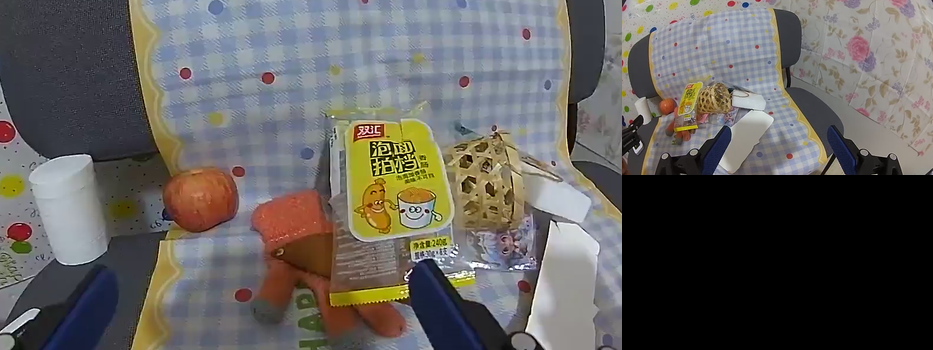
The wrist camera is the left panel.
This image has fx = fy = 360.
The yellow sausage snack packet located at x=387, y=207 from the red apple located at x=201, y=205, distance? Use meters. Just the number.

0.192

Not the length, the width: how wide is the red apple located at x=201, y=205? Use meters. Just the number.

0.081

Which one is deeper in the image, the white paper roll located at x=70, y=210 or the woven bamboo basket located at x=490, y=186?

white paper roll

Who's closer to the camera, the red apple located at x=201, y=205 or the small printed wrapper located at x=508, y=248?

small printed wrapper

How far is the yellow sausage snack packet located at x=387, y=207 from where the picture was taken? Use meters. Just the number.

0.266

